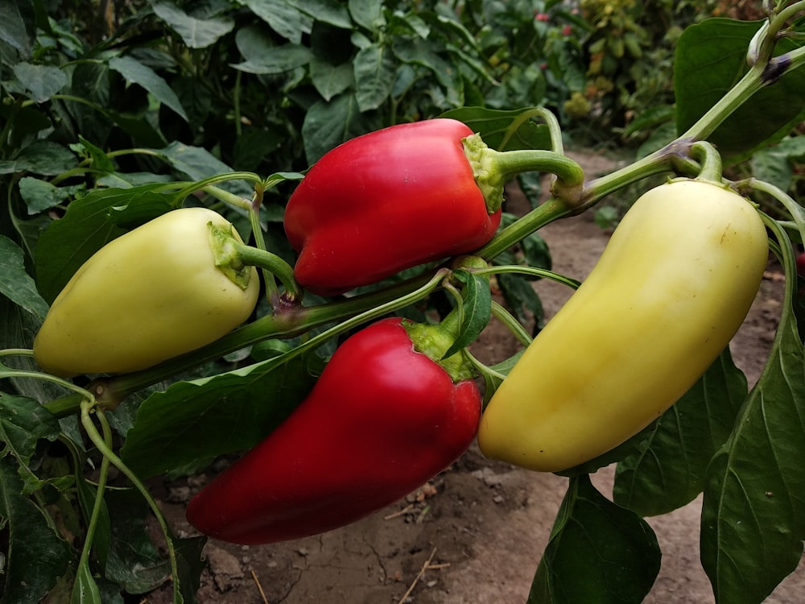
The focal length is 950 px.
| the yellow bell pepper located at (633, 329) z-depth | 31.7cm. |
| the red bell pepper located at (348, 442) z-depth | 36.2cm. |
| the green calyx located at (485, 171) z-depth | 35.2cm. |
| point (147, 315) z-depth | 34.8cm. |
